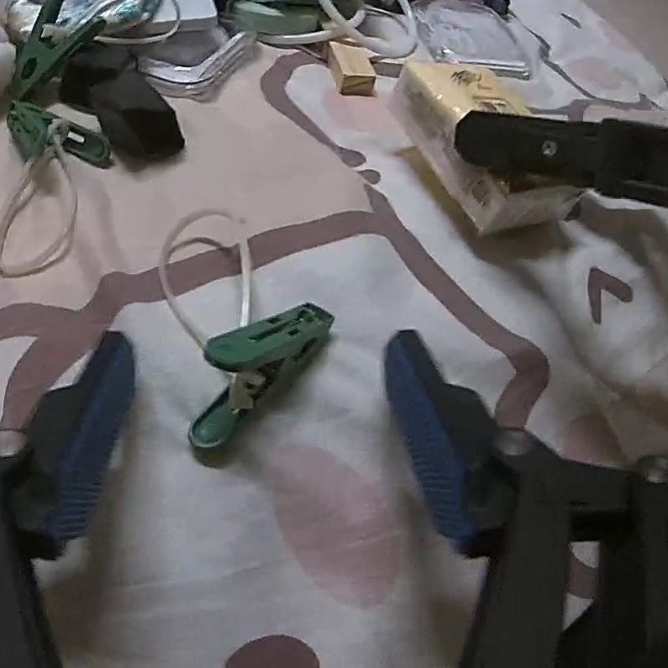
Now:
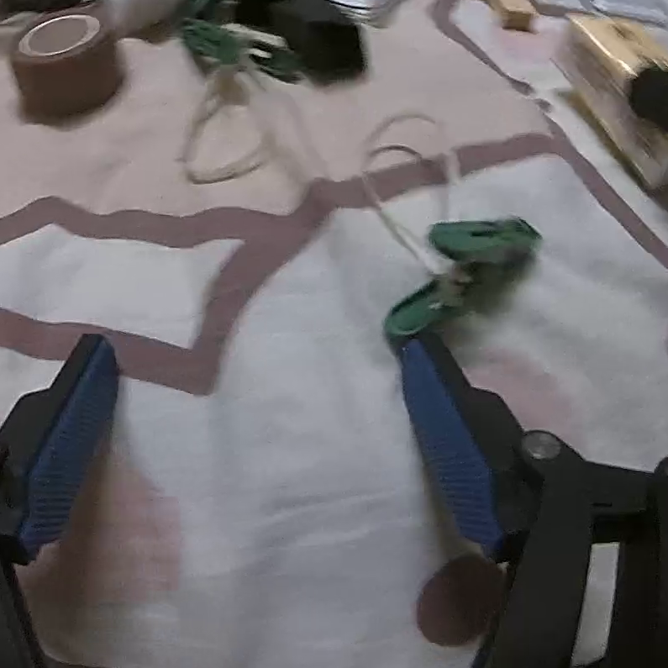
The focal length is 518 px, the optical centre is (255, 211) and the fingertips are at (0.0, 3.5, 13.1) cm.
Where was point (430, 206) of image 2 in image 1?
[230, 297]
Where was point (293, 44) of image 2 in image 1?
[108, 129]
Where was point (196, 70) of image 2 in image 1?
[16, 155]
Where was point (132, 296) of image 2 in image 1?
out of view
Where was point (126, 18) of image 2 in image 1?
out of view
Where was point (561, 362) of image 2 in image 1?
[364, 453]
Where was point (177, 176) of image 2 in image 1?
out of view
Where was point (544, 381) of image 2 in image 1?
[345, 474]
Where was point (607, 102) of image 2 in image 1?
[439, 150]
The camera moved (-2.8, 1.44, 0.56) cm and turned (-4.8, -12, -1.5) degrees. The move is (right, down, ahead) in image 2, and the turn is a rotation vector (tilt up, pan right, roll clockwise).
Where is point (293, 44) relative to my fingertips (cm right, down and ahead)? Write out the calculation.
Same point in image 1: (108, 129)
Lens distortion: too large to triangulate
Depth ≈ 18.4 cm
Right of the camera ≈ 1.4 cm
Down from the camera ≈ -6.2 cm
From the fingertips = (right, down, depth) - fingertips = (1.4, -6.2, 18.4) - (0.0, 3.5, 13.1) = (1.4, -9.7, 5.3) cm
Between the fingers? no
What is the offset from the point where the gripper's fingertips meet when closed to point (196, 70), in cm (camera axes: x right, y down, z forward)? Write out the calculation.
Same point in image 1: (16, 155)
Lens distortion: too large to triangulate
Depth ≈ 19.0 cm
Right of the camera ≈ -2.2 cm
Down from the camera ≈ -5.4 cm
From the fingertips = (right, down, depth) - fingertips = (-2.2, -5.4, 19.0) - (0.0, 3.5, 13.1) = (-2.2, -8.9, 5.9) cm
Between the fingers? no
